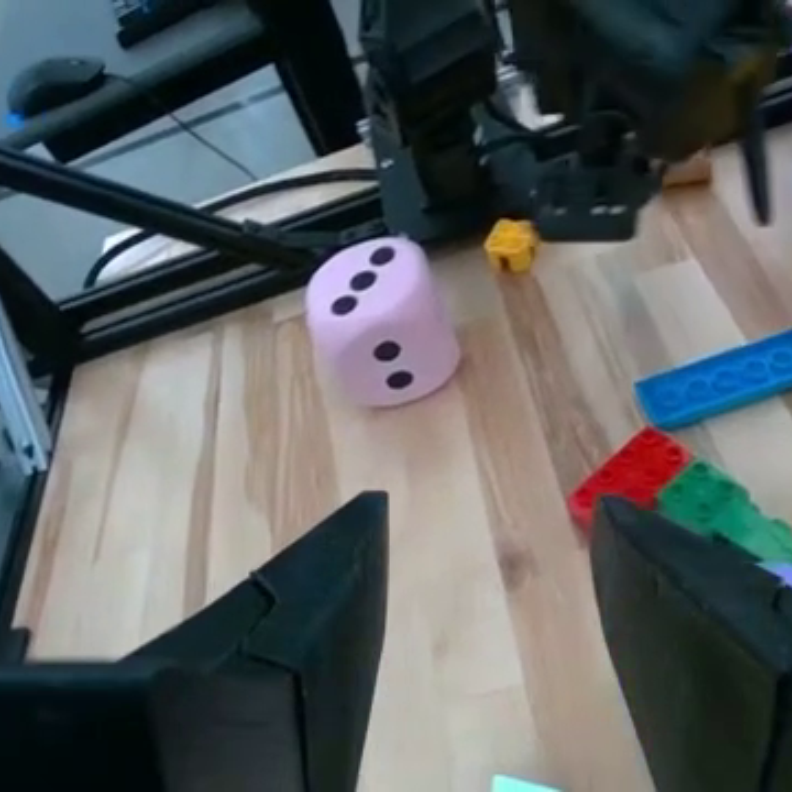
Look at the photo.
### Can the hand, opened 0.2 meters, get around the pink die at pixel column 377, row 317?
yes

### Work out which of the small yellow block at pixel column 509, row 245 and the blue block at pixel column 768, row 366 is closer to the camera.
That's the blue block.

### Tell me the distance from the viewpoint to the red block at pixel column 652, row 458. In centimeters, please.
It's 37.6 centimeters away.

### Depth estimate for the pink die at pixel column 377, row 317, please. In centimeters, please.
41.9 centimeters or so.

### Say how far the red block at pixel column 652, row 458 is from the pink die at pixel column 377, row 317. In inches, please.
I'd say 6.8 inches.

